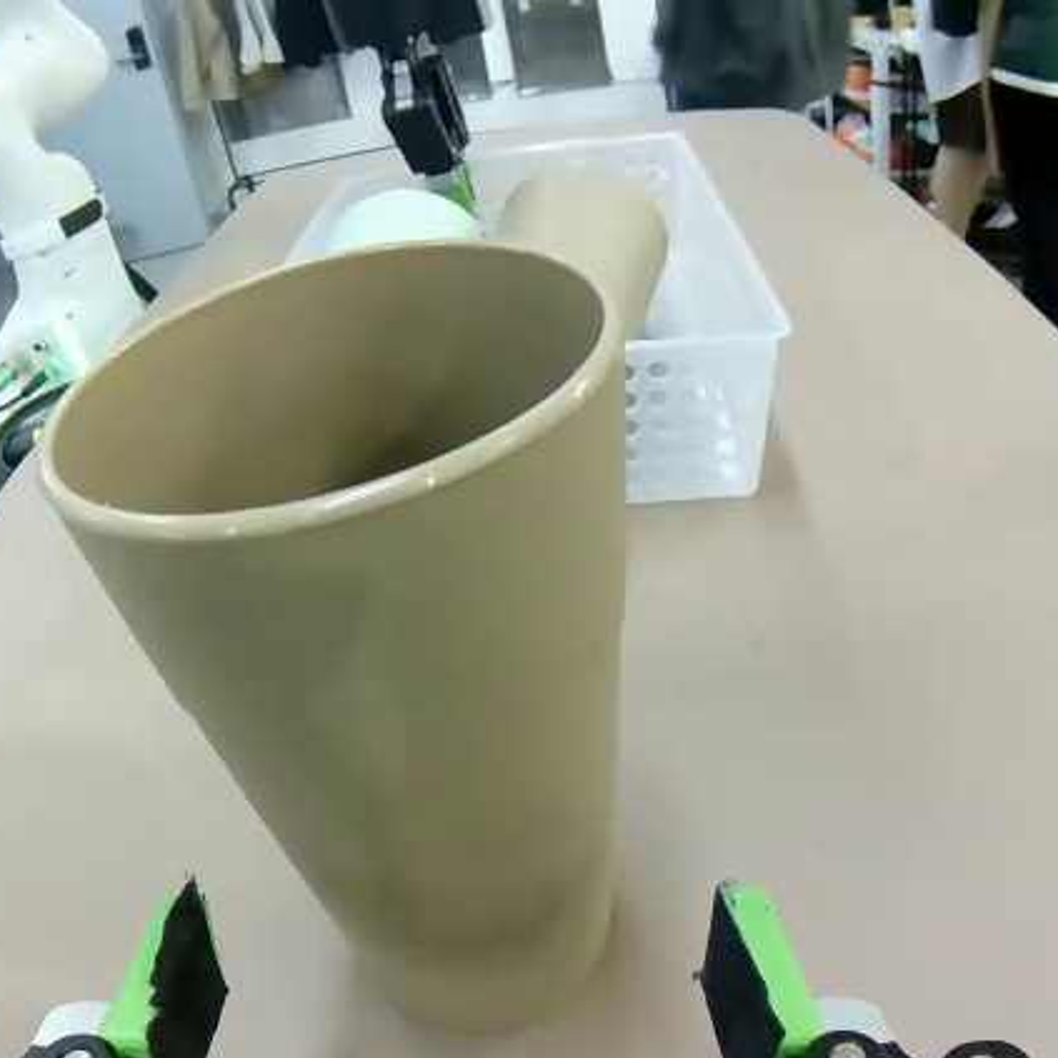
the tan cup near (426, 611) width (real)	0.069 m.
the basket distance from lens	0.290 m.
